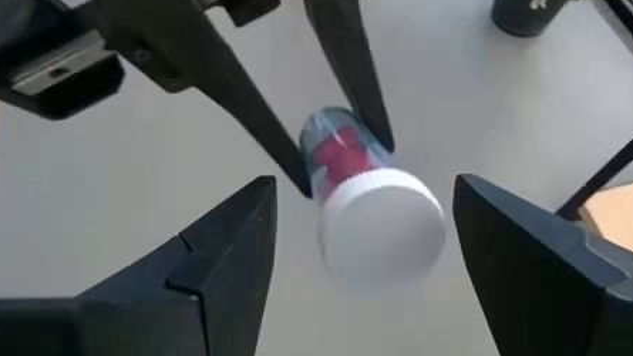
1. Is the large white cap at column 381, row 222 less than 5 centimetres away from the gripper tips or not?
Yep.
